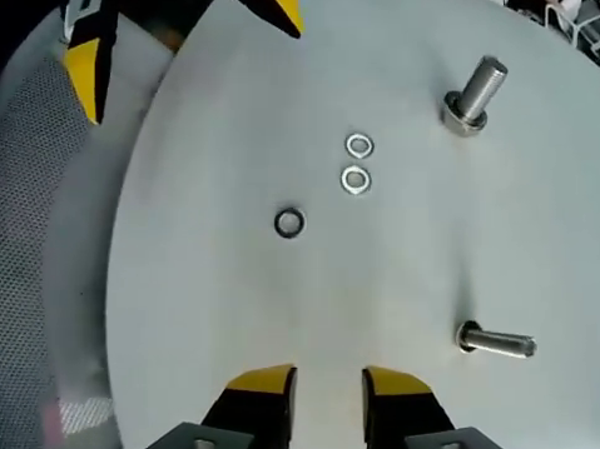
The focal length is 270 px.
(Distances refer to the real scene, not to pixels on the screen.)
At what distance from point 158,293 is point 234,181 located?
0.09 metres

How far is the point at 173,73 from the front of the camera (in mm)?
216

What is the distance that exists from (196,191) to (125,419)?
178mm

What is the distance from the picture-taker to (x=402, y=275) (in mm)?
139

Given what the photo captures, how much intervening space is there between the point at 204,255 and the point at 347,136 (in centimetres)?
11.9

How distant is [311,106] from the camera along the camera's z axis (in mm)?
180

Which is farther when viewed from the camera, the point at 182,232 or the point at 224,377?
the point at 182,232

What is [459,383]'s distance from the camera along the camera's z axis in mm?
116

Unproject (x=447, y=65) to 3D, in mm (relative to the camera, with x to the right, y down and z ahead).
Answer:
(134, -155, 190)

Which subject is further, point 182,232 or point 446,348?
point 182,232

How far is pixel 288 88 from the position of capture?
18.9 centimetres

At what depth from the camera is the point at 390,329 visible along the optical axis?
13.1 cm

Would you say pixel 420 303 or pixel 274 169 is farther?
pixel 274 169

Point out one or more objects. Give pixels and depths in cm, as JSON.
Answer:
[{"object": "washers", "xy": [355, 180], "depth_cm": 15.9}]

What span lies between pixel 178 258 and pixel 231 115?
0.11m

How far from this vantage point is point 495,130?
164mm

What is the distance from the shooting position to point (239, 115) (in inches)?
7.26

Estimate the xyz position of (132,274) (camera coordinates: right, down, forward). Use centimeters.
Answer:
(-11.8, 3.1, 15.7)
